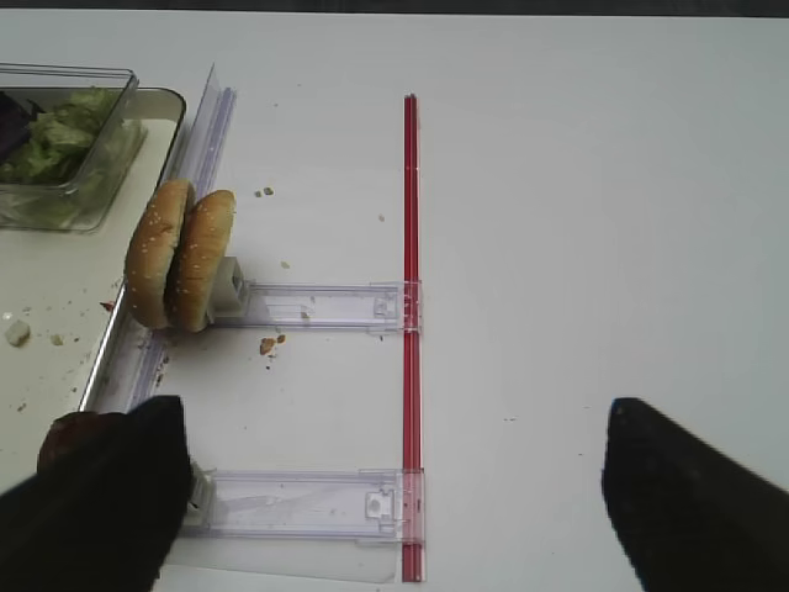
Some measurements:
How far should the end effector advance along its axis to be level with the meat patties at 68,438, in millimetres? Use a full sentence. The gripper's remaining advance to be level with the meat patties at 68,438 is 139 millimetres.
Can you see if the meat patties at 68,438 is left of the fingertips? yes
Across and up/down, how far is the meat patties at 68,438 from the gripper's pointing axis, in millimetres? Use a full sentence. To line the gripper up with the meat patties at 68,438 in its own frame, it should move 153 millimetres to the left and 101 millimetres down.
